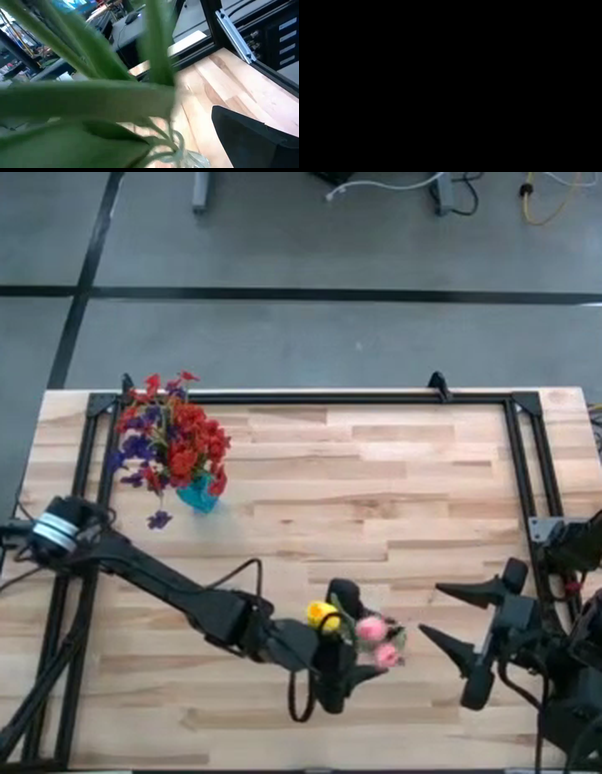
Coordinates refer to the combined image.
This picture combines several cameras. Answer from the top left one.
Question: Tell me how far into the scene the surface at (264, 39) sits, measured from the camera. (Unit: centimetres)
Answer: 43.6 cm.

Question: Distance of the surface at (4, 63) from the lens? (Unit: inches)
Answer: 123.2 in.

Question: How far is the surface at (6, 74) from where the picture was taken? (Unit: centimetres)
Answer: 324.4 cm.

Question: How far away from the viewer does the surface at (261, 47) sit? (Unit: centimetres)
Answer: 45.3 cm.

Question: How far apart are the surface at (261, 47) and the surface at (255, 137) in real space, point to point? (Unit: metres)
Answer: 0.500 m.

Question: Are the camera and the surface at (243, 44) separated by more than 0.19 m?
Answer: Yes.

